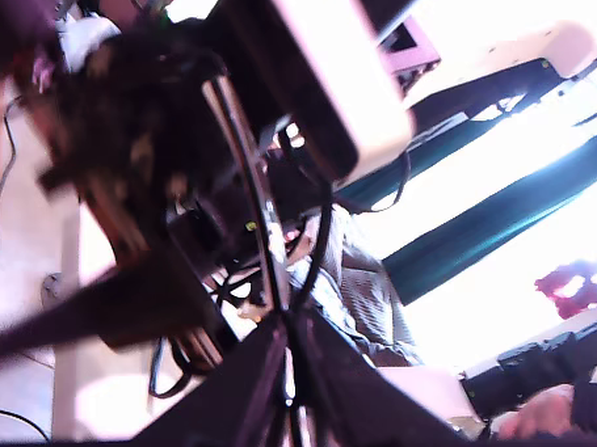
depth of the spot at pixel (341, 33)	0.6 ft.
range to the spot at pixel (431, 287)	12.4 ft.
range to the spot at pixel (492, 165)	12.4 ft.
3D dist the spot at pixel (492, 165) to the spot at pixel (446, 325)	3.4 ft.
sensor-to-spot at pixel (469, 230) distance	12.2 ft.
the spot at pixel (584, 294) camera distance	11.6 ft.
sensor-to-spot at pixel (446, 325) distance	12.2 ft.
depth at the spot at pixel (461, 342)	12.1 ft.
